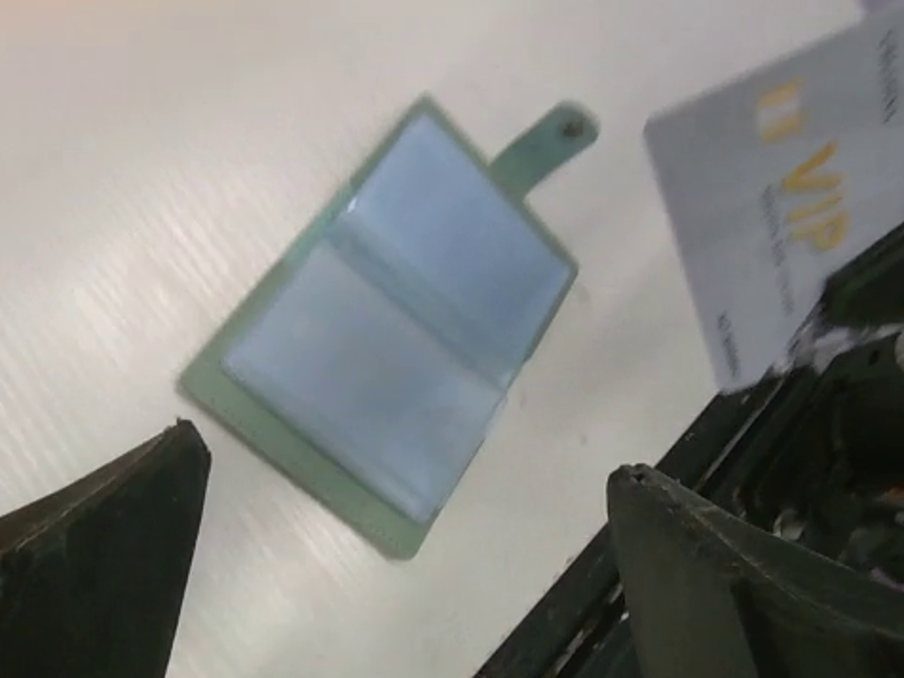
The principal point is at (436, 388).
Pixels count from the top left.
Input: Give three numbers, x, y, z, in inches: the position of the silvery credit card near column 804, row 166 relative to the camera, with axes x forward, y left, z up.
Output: [6.1, -3.0, 1.8]
